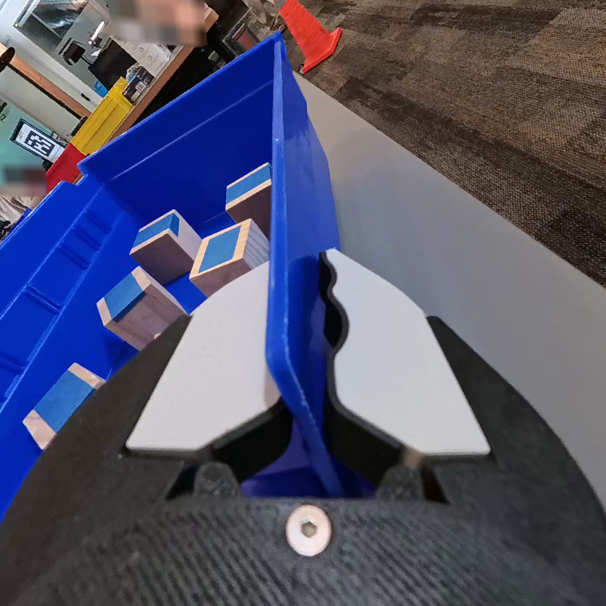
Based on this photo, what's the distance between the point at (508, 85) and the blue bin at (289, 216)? Approx. 59.5in.
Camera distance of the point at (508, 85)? Approx. 48.0in.
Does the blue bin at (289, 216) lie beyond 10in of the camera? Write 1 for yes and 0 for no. 0
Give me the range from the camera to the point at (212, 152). Approx. 12.3in.
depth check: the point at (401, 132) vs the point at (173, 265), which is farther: The point at (401, 132).
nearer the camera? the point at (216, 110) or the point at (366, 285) The point at (366, 285).
